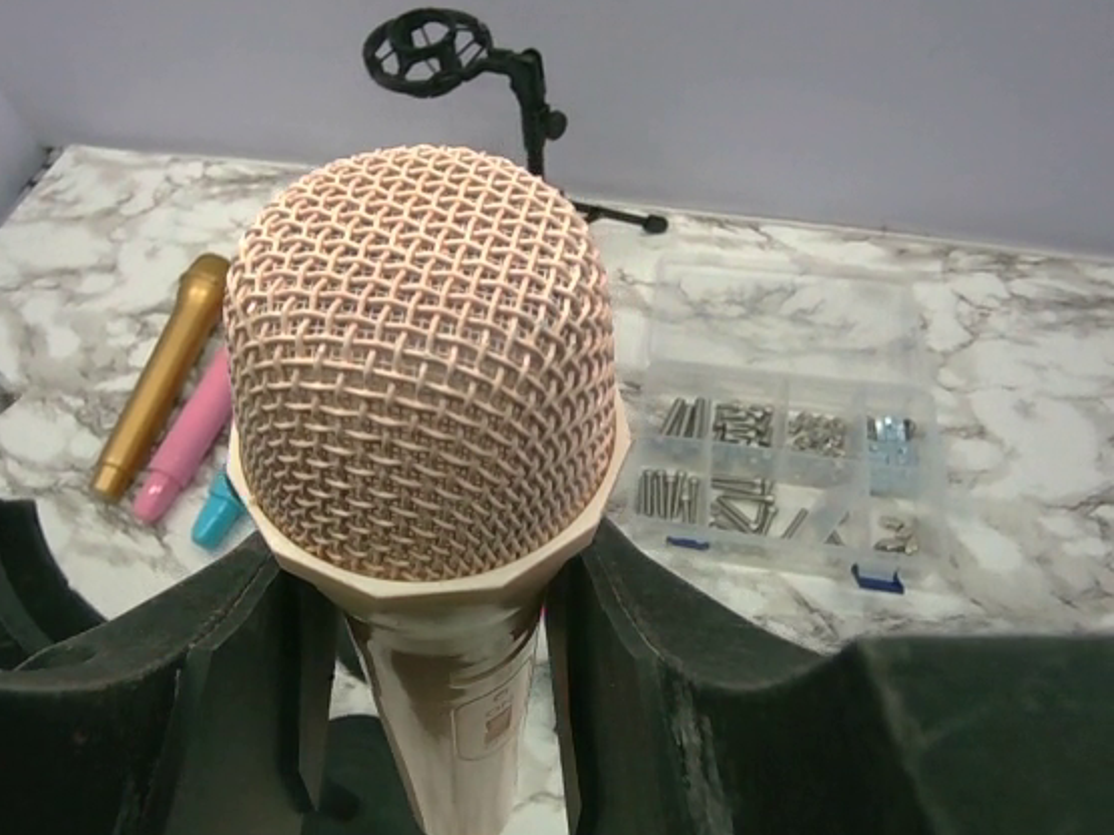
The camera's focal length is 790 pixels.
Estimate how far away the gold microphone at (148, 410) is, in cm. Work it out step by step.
Real span ≈ 22.9 cm
Edge pixels: (108, 498), (219, 257)
Span in the image = √((219 - 108)² + (498 - 257)²) = 265 px
Distance from the camera = focal length × real span / span in the image = 790 × 22.9 / 265 = 68.3 cm
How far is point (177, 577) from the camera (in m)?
0.57
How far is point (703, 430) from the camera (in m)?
0.59
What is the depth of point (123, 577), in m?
0.58
